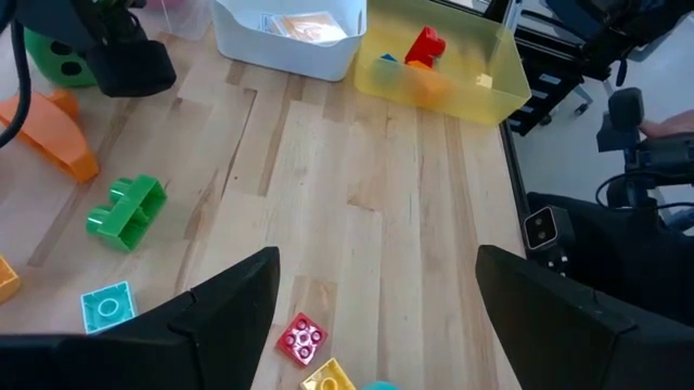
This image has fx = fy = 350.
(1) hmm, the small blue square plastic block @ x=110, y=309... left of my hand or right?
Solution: Left.
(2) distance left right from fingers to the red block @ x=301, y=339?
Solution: 5.1 centimeters left.
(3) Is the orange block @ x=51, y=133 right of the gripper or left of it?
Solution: Left.
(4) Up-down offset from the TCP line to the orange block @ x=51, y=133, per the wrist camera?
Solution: 0.2 centimeters up.
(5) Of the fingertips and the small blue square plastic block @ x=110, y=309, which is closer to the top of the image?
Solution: The fingertips.
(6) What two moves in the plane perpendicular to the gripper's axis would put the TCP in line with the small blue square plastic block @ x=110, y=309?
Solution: 19.6 centimeters left, then 11.7 centimeters down.
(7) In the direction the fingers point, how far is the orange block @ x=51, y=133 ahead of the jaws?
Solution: 22.1 centimeters.
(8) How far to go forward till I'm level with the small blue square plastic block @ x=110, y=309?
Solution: 12.6 centimeters.
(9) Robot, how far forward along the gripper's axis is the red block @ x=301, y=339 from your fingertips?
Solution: 14.1 centimeters.
